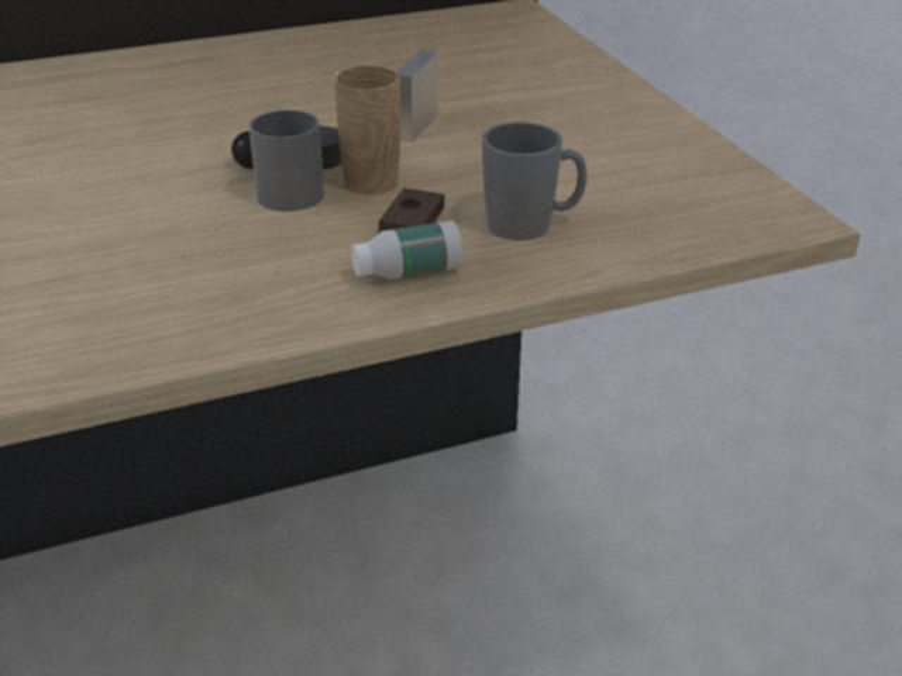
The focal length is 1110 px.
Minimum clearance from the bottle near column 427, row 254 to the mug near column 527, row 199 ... 2.3 in
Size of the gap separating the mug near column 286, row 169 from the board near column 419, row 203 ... 3.3 in
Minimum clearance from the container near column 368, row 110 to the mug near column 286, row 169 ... 0.9 in
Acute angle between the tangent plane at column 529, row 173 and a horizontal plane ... 88°
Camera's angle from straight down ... 55°
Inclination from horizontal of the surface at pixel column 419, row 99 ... 90°
